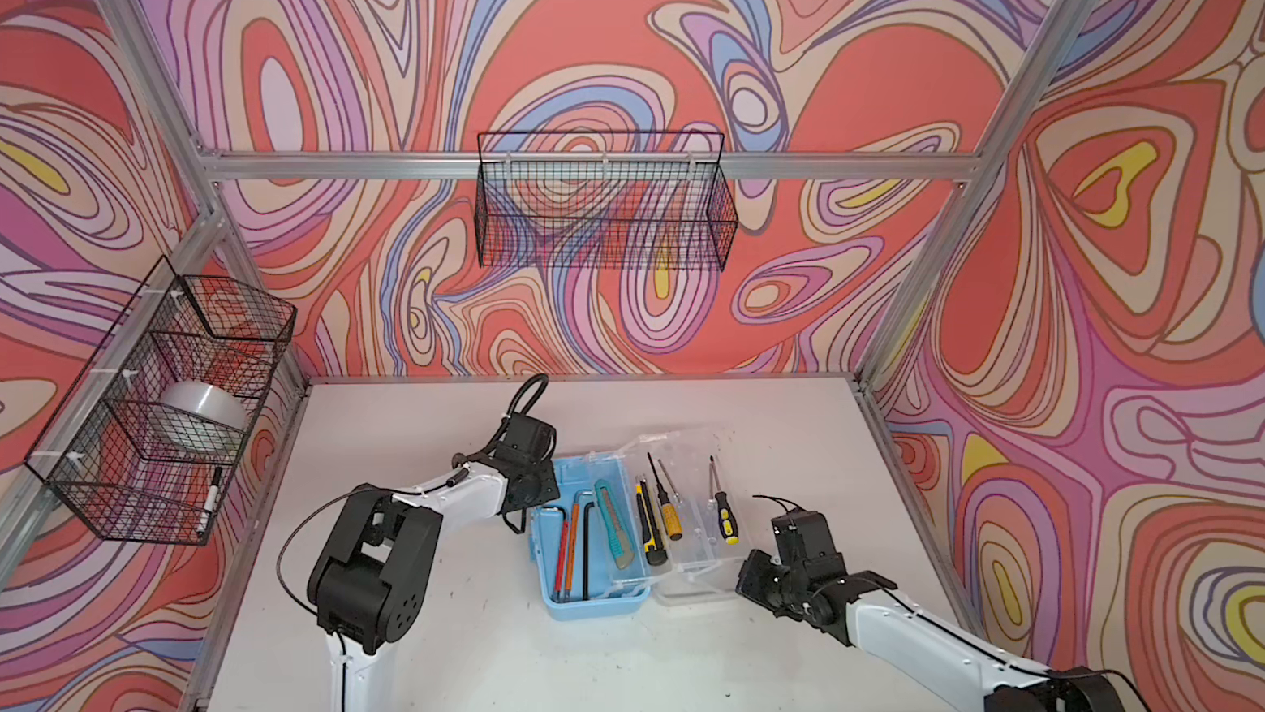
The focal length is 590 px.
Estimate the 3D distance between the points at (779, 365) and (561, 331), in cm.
48.2
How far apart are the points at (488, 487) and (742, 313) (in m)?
0.717
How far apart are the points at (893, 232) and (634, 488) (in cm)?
64.5
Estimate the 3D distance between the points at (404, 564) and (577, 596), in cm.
44.4
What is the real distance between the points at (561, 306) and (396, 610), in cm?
76.1
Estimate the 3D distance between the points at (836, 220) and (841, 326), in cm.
24.6
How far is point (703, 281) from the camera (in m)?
1.124
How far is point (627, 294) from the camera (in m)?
1.141
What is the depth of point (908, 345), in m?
1.156
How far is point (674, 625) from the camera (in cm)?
91.0
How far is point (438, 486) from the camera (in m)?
0.624
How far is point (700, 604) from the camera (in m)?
0.926
